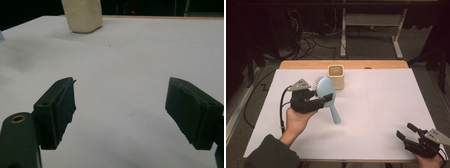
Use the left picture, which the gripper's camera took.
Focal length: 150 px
range to the spot at pixel (190, 99) (centimeters) ... 7.9
the cup at (82, 16) z distance from camera (centimeters) ... 37.5
foreground pick, the spot at pixel (152, 96) vs the spot at pixel (184, 61) ... spot at pixel (152, 96)
greater camera distance (the spot at pixel (110, 148), the spot at pixel (105, 55)) ... spot at pixel (105, 55)
distance to the spot at pixel (216, 50) minus distance to the spot at pixel (51, 90) (centimeters) ... 17.5
spatial distance the spot at pixel (184, 61) to the cup at (82, 16) (centimeters) ... 26.5
